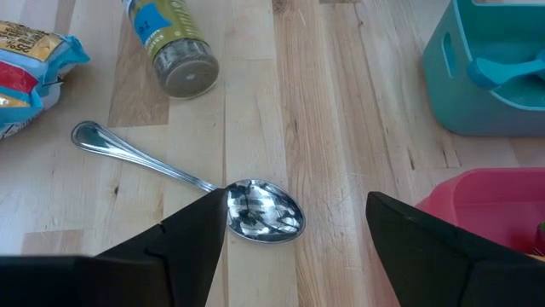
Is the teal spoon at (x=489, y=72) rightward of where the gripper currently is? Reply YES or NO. YES.
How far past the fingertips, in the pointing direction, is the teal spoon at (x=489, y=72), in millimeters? 62mm.
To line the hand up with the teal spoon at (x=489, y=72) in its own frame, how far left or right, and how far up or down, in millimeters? 109mm to the right; 44mm up.
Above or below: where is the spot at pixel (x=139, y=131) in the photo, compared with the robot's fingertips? Above.
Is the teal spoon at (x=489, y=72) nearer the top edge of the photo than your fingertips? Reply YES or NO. YES.
